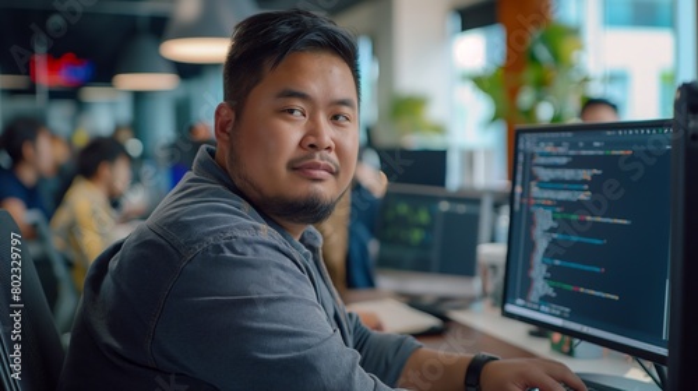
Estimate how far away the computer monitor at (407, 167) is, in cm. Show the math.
Endpoints: (380, 166), (446, 168)
Actual span ≈ 29.0 cm
Span in the image = √((446 − 380)² + (168 − 166)²) = 66 px
Focal length ≈ 680 px
Distance = focal length × actual span / span in the image = 680 × 29.0 / 66 = 298.8 cm
